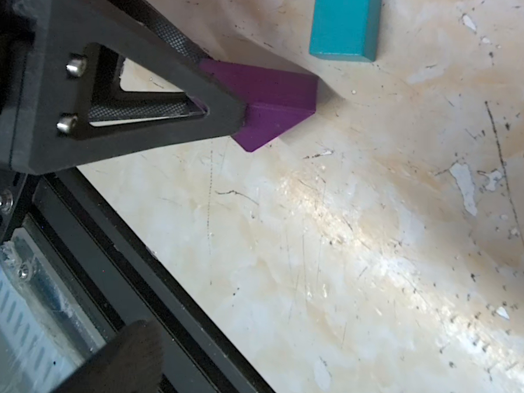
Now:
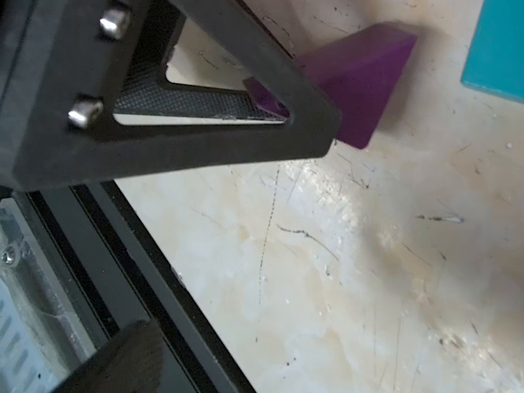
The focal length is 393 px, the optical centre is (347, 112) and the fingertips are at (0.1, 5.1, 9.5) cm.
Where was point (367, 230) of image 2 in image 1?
[274, 177]
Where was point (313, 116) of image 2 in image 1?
[222, 106]
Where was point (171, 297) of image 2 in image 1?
[147, 269]
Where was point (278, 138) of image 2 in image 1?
[200, 124]
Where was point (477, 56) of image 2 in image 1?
[315, 34]
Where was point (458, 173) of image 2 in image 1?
[326, 119]
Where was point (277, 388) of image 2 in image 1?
[228, 315]
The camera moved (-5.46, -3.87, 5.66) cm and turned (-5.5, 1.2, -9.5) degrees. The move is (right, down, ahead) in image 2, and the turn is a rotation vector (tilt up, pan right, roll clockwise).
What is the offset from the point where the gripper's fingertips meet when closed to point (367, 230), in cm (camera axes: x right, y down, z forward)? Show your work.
In image 1: (274, 177)
Lens distortion: small
With the camera's turn undone = (274, 177) rotated by (5.5, -1.2, 9.5) degrees = (260, 126)
Disparity in x = 260 - 367 = -107 px
Pixels from centre = 260 - 347 = -87 px
Depth = (focal length * move right - pixels from centre * move ahead) / disparity = (393 * (-5.46) - (-87) * 5.66) / (-107) = (-2145.78 - (-492.42)) / (-107) = -1653.36 / (-107) = 15.5 cm
Right of the camera: about 0.8 cm
Down from the camera: about 4.3 cm
Offset = (right, down, depth) - fingertips = (0.8, 4.3, 15.5) - (0.1, 5.1, 9.5) = (0.7, -0.8, 6.0) cm
Between the fingers? no
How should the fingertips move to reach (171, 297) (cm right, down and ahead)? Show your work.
In image 1: (147, 269)
Lens distortion: small
With the camera's turn undone = (147, 269) rotated by (5.5, -1.2, 9.5) degrees = (123, 194)
Disparity in y = 194 - 297 = -103 px
Pixels from centre = 194 - 112 = 82 px
Depth = (focal length * move down - pixels from centre * move ahead) / disparity = (393 * (-3.87) - 82 * 5.66) / (-103) = (-1520.91 - 464.12) / (-103) = -1985.03 / (-103) = 19.3 cm
Right of the camera: about -8.6 cm
Down from the camera: about 8.4 cm
Offset = (right, down, depth) - fingertips = (-8.6, 8.4, 19.3) - (0.1, 5.1, 9.5) = (-8.7, 3.3, 9.8) cm
Between the fingers? no
